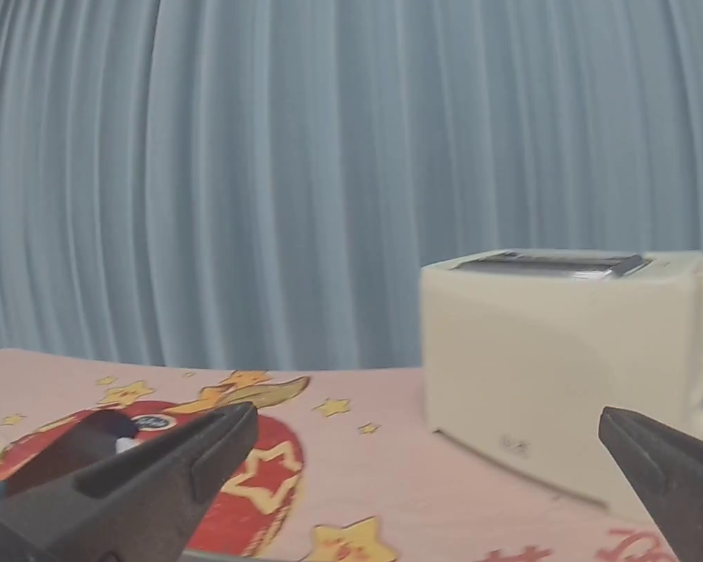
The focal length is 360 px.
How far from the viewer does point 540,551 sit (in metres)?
0.178

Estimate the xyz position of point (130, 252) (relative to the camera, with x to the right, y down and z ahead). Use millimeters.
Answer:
(-727, -75, 1139)

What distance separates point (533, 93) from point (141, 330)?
1.388 metres

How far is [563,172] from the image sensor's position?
0.791 meters

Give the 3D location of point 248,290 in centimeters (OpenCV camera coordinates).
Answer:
(-31.0, 3.1, 111.1)

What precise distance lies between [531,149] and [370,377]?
700 mm

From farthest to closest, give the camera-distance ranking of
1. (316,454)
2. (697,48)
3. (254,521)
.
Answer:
(697,48), (316,454), (254,521)

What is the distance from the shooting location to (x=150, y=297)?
1173mm

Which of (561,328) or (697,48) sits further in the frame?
(697,48)

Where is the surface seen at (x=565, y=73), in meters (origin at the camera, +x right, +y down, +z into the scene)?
(0.535, -0.531, 0.731)

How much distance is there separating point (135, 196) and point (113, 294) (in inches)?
14.36

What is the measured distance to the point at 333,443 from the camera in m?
0.347

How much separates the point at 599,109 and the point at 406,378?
837mm

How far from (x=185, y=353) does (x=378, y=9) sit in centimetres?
118.0

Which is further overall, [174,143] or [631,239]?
[174,143]

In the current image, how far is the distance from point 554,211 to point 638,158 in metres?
0.277

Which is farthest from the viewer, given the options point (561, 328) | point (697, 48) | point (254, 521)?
point (697, 48)

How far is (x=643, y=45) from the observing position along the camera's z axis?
25.60 inches

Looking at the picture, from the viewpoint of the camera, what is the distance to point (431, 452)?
1.007ft

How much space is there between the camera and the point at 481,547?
0.643ft

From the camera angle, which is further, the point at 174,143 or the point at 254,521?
the point at 174,143

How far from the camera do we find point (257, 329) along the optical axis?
44.37 inches

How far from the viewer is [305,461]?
0.323 metres
